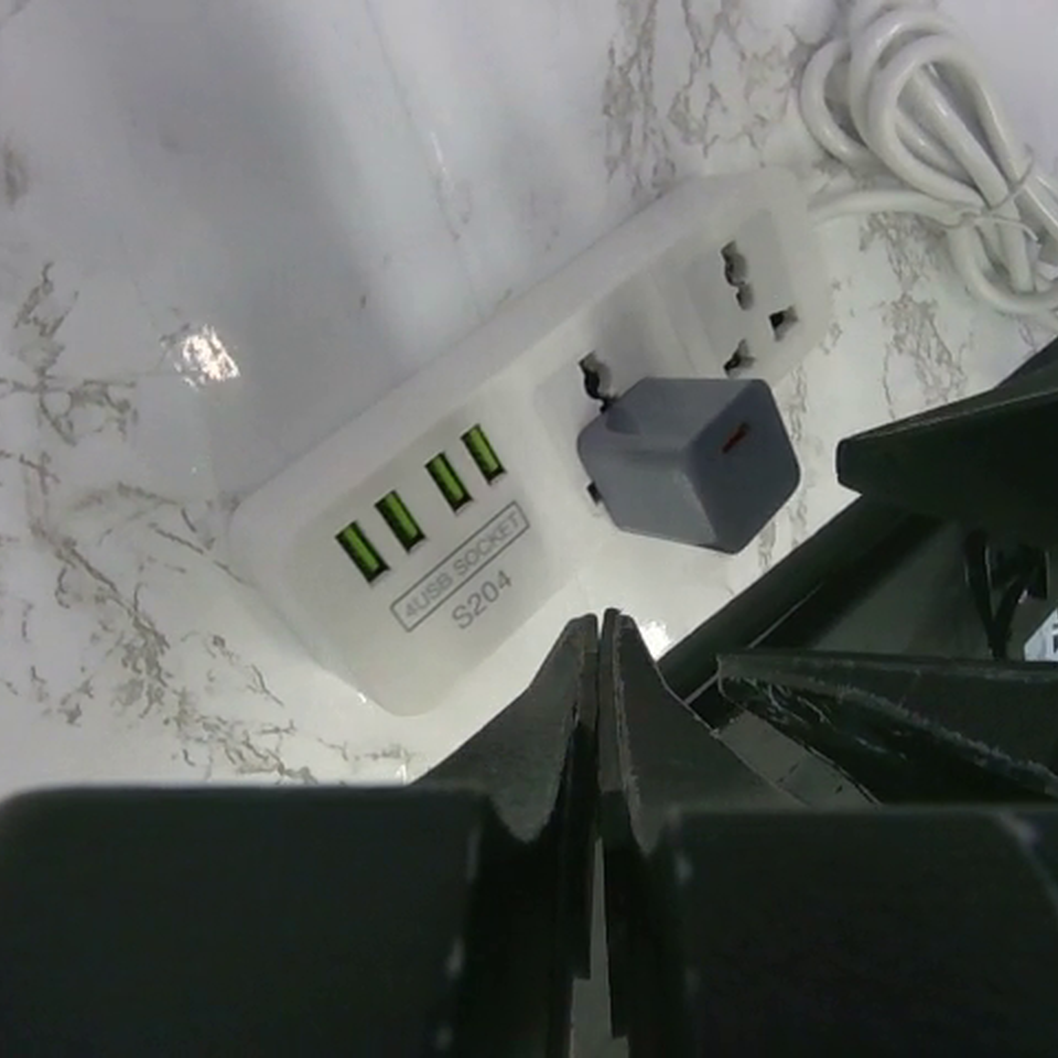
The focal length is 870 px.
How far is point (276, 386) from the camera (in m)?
0.175
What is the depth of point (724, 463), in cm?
16.9
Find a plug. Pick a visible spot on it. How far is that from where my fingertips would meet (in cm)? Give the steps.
Where the fingertips would meet: pixel (598, 640), depth: about 14.9 cm
Plug: pixel (691, 457), depth: about 16.5 cm
Ahead = object depth - fingertip depth = 16.5 - 14.9 = 1.6 cm
Right of the fingertips: about 1.7 cm
Down from the fingertips: about -3.3 cm
Distance = sqrt(ahead^2 + right^2 + down^2) = sqrt(1.6^2 + 1.7^2 + (-3.3)^2) = 4.0 cm
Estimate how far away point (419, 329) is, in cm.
19.3
